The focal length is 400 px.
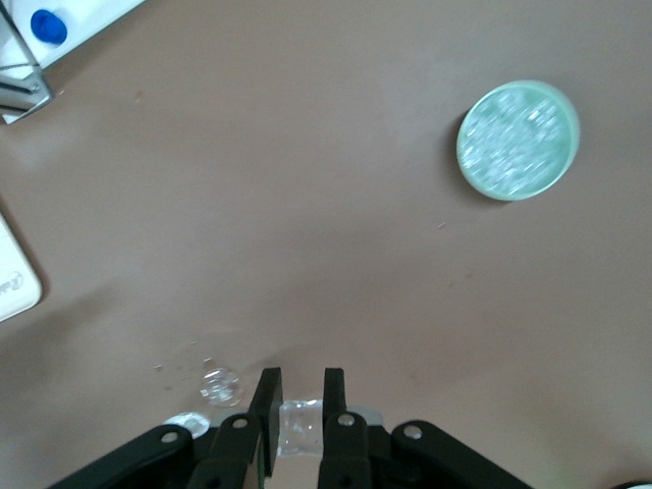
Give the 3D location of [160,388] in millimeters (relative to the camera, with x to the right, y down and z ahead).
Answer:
(-276, 234, 644)

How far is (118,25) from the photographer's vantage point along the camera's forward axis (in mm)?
539

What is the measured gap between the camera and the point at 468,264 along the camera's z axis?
549mm

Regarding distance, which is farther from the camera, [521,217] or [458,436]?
[458,436]

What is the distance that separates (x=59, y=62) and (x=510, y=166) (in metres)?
0.636

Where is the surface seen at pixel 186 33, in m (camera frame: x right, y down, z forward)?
(-0.192, -0.290, 0.531)

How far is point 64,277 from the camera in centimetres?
62.3

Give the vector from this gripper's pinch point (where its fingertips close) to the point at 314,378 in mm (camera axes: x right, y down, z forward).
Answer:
(-11, 145, 445)

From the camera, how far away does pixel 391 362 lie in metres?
0.590

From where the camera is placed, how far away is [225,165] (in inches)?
22.05

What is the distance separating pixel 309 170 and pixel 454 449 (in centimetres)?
47.8

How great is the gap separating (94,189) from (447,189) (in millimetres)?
518

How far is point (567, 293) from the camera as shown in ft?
1.778

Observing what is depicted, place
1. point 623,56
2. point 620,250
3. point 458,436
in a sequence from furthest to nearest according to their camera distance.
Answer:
point 458,436 > point 620,250 > point 623,56

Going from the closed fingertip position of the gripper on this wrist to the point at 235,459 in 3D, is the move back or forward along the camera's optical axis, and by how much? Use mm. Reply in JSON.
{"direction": "back", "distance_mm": 69}

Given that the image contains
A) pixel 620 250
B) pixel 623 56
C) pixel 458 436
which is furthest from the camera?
pixel 458 436

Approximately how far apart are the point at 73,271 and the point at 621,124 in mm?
809

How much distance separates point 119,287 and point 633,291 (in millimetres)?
748

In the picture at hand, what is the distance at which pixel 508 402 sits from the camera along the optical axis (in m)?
0.583

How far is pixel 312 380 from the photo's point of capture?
0.610 metres

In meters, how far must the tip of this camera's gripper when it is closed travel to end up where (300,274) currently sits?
0.417

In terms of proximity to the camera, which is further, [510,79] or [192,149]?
[192,149]

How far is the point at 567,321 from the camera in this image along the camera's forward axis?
55.0 centimetres

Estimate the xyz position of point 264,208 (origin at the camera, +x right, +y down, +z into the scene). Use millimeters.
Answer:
(-92, -54, 566)

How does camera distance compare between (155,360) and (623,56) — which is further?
(155,360)

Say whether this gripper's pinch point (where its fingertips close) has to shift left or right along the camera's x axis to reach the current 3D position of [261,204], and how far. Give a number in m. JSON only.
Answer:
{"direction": "left", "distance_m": 0.085}

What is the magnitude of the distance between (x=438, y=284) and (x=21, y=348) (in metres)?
0.691
